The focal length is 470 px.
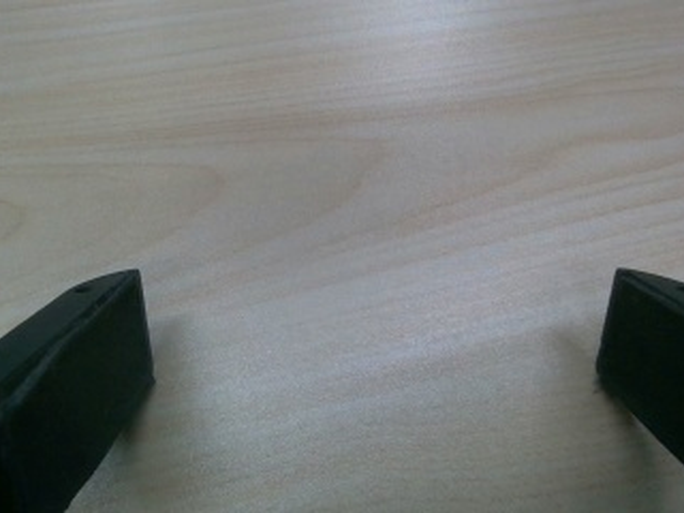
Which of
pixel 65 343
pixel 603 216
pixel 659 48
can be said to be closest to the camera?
pixel 65 343

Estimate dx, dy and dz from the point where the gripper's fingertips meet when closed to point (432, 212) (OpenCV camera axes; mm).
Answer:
(16, -18, 0)

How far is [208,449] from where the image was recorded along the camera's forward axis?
88 millimetres

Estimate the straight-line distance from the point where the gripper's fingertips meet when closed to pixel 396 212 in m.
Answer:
0.020

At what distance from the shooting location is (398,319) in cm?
10.1

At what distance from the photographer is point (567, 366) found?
9.8 centimetres

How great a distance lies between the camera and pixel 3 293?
0.101 meters

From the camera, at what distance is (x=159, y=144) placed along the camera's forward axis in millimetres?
121

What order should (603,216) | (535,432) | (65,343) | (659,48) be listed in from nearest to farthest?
(65,343) → (535,432) → (603,216) → (659,48)

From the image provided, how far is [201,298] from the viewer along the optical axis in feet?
0.335

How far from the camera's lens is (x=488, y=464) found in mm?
89

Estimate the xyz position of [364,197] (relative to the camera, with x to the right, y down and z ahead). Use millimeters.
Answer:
(5, -15, 115)

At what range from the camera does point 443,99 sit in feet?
0.431

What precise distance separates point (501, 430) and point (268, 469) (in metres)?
0.046

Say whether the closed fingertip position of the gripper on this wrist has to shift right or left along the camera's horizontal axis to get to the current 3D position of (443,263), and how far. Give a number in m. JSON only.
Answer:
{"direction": "right", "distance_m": 0.017}

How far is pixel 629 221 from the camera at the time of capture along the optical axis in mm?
115

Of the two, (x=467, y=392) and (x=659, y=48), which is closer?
(x=467, y=392)

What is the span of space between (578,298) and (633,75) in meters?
0.078

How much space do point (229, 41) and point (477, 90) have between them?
7.5 cm

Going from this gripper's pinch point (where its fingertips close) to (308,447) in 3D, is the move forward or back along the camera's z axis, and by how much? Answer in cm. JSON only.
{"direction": "back", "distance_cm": 2.5}

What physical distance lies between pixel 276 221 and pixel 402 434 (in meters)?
0.055

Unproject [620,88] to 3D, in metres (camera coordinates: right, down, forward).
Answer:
(0.080, -0.048, 0.135)

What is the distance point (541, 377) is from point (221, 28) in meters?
0.132

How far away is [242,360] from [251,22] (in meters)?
0.107

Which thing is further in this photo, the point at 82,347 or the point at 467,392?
the point at 467,392

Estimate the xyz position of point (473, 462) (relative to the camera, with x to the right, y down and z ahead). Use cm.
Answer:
(2.5, 3.9, 8.9)
